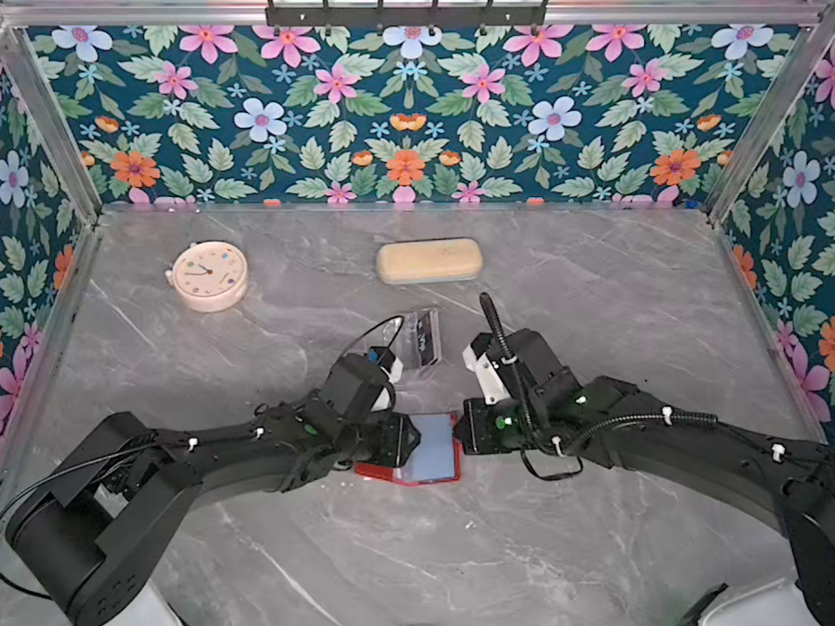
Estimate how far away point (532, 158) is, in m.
1.19
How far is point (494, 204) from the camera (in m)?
1.27
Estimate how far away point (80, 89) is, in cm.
107.2
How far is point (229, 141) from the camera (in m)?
1.16
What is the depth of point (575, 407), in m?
0.65
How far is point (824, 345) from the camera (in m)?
1.00
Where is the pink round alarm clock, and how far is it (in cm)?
(209, 275), 110.6 cm
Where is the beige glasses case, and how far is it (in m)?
(417, 259), 1.106 m
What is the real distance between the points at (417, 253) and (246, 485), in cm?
59.0
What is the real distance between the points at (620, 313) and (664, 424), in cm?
53.6
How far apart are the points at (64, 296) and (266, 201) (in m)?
0.40
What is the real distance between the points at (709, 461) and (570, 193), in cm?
78.5
